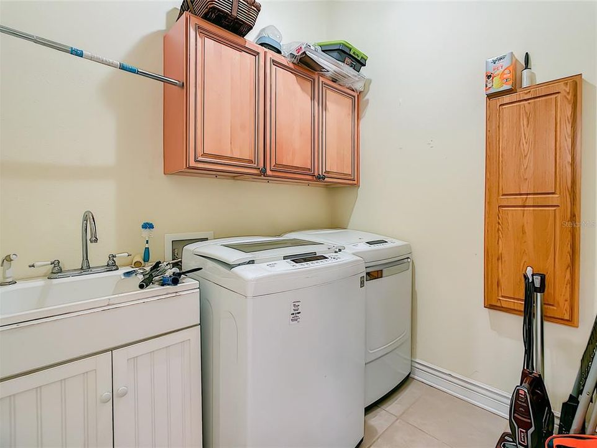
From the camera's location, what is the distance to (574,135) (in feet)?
4.67

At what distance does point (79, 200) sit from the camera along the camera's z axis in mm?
1418

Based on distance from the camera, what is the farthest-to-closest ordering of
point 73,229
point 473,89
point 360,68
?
point 360,68 > point 473,89 > point 73,229

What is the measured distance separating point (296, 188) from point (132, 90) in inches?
49.8

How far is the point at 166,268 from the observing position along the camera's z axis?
1285mm

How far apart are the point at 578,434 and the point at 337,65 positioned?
227 centimetres

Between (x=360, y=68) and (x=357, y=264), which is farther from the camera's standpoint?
(x=360, y=68)

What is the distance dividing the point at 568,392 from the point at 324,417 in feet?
4.16

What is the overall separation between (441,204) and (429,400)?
1236mm

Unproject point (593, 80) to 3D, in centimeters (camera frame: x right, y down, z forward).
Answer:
(139, -68, 140)

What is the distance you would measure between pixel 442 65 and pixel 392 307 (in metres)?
1.58

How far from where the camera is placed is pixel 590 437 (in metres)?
1.06

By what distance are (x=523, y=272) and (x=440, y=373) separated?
0.86 meters

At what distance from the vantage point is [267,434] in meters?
1.14

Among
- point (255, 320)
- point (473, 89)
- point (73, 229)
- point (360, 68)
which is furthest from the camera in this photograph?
point (360, 68)

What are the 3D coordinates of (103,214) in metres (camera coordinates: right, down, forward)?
(-0.98, -0.05, 1.49)

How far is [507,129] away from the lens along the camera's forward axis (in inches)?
63.7

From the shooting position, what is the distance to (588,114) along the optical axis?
4.64ft

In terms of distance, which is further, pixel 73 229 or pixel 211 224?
pixel 211 224

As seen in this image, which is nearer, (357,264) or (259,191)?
(357,264)

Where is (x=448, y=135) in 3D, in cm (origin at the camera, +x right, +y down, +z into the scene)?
(96, -56, 190)

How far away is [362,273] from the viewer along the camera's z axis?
1463 mm

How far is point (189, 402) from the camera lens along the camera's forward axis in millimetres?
1234
